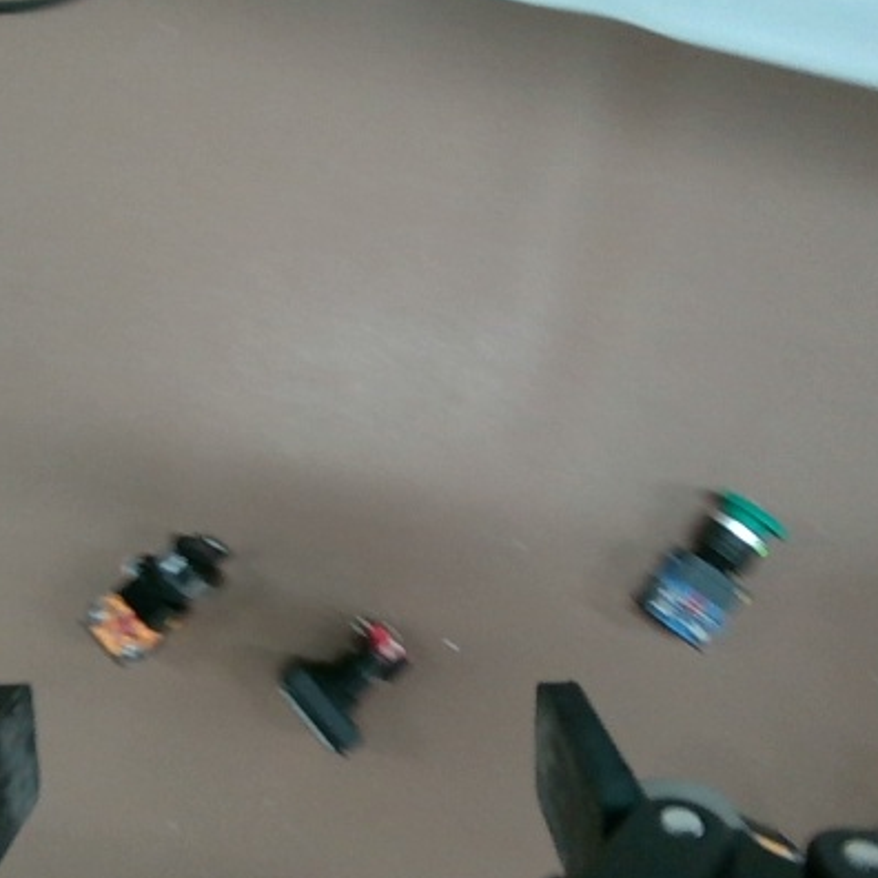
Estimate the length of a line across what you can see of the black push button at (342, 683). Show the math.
Real size ≈ 6.4 cm
Endpoints: (303, 722), (391, 635)
Size in pixels = √((391 - 303)² + (722 - 635)²) = 124 px
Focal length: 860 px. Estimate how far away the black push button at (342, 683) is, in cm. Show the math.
Depth = focal length · real size / size in pixels = 860 · 6.4 / 124 = 44.4 cm
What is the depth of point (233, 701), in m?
0.470
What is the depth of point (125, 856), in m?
0.470
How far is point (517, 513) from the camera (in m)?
0.469
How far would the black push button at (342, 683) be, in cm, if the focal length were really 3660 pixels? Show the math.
Depth = focal length · real size / size in pixels = 3660 · 6.4 / 124 = 188.9 cm
